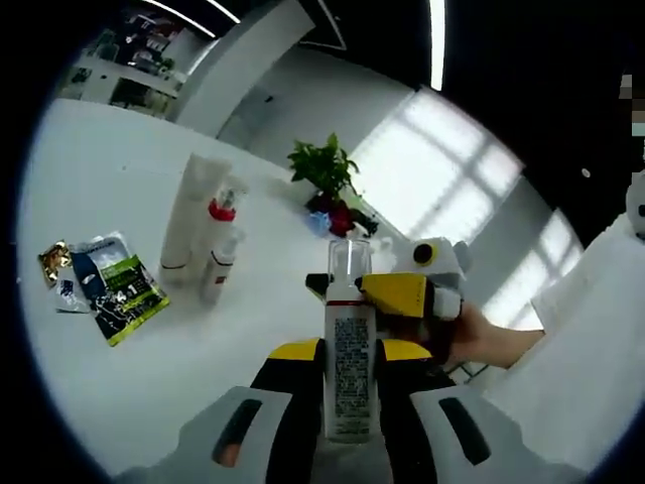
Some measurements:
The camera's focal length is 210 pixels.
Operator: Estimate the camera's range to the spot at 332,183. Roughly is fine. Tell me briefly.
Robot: Its depth is about 1.0 m.
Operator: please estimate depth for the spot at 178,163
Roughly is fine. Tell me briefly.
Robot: It's roughly 0.5 m from the lens.
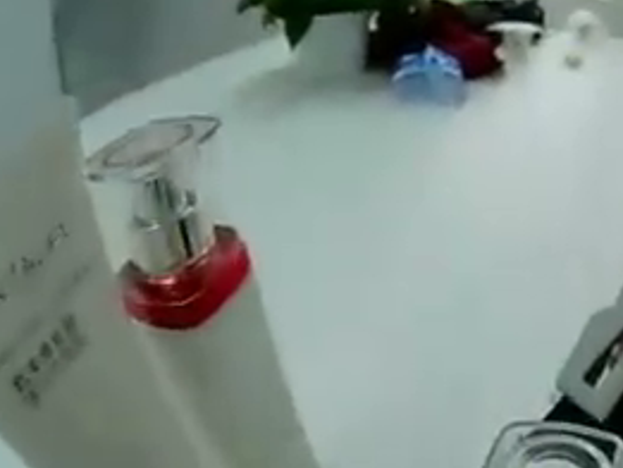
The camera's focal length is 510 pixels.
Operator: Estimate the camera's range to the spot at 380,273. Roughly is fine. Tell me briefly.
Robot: Its depth is about 0.4 m.
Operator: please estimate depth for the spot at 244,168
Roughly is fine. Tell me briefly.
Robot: It's roughly 0.6 m from the lens.
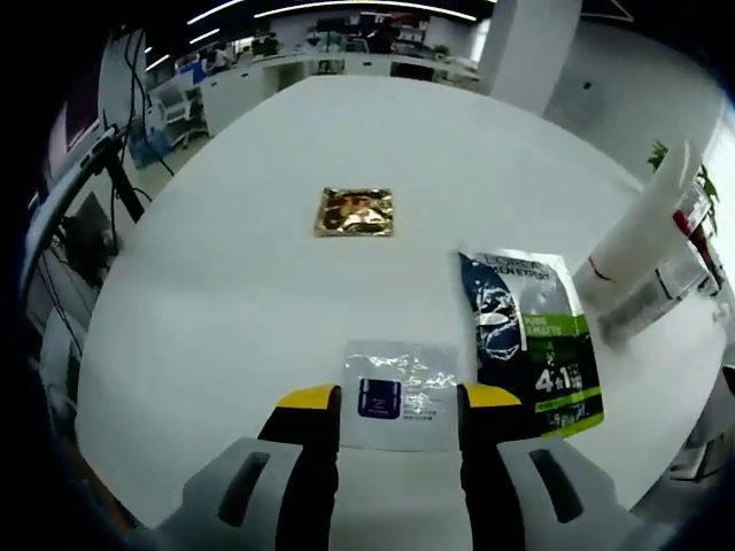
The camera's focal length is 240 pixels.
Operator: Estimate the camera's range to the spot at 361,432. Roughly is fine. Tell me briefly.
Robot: Its depth is about 0.1 m.
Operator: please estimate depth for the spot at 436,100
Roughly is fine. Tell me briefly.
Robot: It's roughly 0.5 m from the lens.
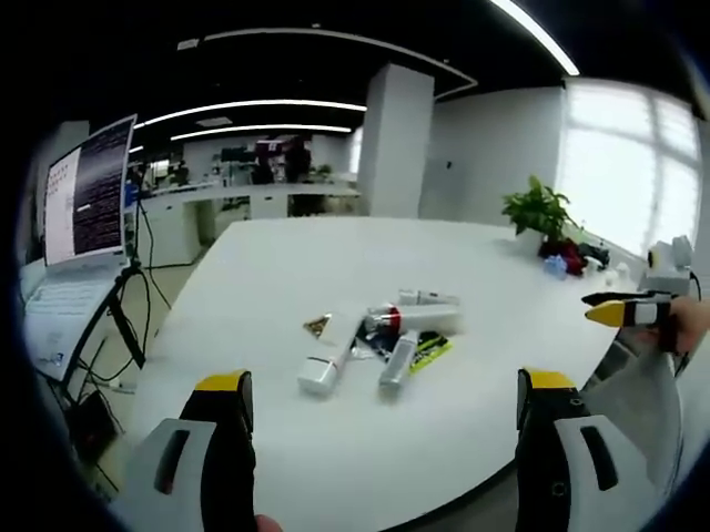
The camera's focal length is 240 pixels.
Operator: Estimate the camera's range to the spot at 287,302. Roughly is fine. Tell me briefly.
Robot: Its depth is about 0.4 m.
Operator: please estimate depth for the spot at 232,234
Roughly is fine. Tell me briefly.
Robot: It's roughly 0.8 m from the lens.
